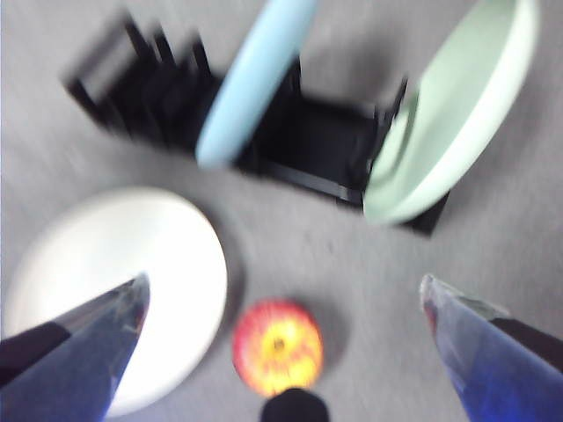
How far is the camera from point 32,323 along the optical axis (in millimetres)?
365

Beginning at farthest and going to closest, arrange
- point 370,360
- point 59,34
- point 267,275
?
point 59,34
point 267,275
point 370,360

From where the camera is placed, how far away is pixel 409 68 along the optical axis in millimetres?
459

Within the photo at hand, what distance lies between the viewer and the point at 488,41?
303 mm

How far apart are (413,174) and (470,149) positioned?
105 millimetres

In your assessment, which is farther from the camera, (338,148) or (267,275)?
(338,148)

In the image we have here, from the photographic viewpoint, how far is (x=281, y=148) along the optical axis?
428 mm

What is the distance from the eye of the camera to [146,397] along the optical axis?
0.326 metres

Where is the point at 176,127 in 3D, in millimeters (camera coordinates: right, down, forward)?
(-128, -95, 455)

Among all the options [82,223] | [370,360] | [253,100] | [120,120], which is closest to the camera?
[253,100]

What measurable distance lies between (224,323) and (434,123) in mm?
260

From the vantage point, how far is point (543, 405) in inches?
3.21

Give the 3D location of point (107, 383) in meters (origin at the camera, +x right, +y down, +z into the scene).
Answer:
(-0.047, 0.046, 0.104)

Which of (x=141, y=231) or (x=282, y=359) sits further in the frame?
(x=141, y=231)

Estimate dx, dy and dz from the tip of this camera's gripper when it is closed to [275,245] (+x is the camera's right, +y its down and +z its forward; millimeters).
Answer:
(-12, 9, 252)

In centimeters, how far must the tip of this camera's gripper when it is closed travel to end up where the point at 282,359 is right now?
17.2

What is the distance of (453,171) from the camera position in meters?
0.234

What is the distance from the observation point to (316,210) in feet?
1.301

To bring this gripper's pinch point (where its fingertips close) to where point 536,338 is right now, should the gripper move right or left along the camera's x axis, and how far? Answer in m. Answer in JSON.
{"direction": "right", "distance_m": 0.057}

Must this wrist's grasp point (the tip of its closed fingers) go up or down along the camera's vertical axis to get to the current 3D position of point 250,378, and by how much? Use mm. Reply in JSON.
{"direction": "down", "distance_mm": 93}

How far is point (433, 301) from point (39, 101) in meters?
0.573

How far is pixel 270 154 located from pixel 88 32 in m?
0.370

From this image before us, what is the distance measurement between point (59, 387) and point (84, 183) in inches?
16.41

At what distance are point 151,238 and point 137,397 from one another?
14.6cm

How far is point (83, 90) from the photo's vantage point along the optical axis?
433 mm

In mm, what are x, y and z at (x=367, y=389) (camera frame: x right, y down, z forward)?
(63, 145, 320)

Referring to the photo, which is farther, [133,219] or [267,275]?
[133,219]
